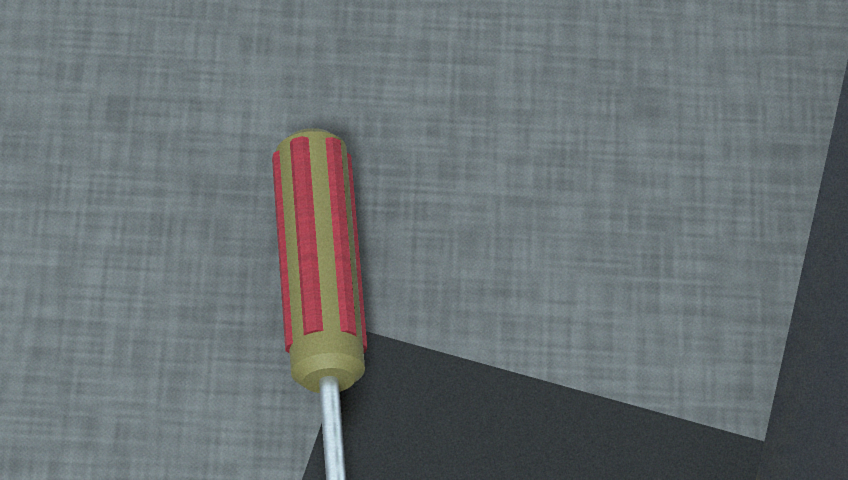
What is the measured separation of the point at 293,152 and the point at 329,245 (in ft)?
0.11

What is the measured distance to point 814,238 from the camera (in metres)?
0.51

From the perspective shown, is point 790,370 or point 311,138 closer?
point 790,370

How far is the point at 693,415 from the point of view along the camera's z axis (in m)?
0.90

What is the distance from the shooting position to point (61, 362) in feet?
2.93

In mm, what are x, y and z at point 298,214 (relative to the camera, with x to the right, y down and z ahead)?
(-35, -7, 899)

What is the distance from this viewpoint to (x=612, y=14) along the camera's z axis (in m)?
0.97

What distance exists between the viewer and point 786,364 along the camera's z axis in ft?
1.75

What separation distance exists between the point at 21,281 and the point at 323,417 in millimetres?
99

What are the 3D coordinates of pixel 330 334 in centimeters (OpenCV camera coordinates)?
(-2.5, 2.6, 87.9)

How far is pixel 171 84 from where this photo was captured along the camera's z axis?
0.94 metres

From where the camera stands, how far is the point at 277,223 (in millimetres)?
907

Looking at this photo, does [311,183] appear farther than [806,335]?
Yes

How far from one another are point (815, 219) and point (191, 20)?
0.47 meters

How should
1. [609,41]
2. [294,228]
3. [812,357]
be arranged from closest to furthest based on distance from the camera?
1. [812,357]
2. [294,228]
3. [609,41]

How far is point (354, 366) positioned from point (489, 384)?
4.1 cm

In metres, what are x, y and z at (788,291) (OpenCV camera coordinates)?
(0.104, 0.015, 0.919)

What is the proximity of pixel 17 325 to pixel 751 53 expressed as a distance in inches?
9.21

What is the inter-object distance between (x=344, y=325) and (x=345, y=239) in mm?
28

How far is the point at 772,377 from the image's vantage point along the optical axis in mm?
904

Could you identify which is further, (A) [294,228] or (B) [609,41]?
(B) [609,41]

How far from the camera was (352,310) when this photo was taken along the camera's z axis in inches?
34.85

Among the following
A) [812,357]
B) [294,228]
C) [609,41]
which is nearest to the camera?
[812,357]
